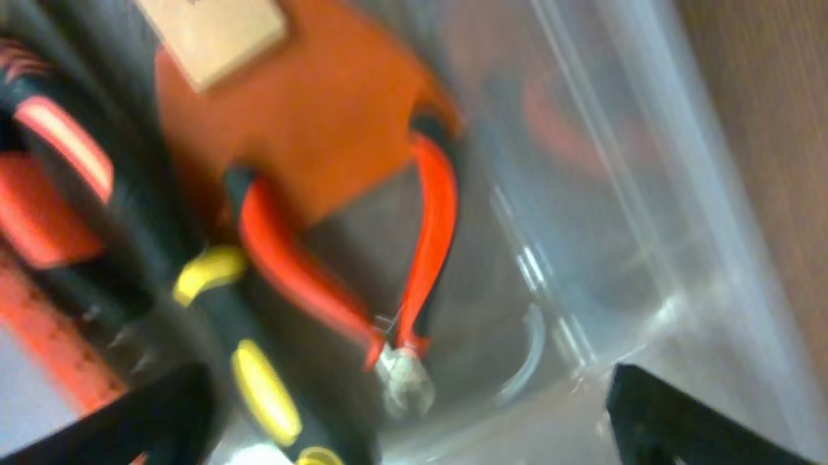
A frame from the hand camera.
- the orange strip at <39, 114>/the pliers at <294, 271> closer to jaws: The pliers.
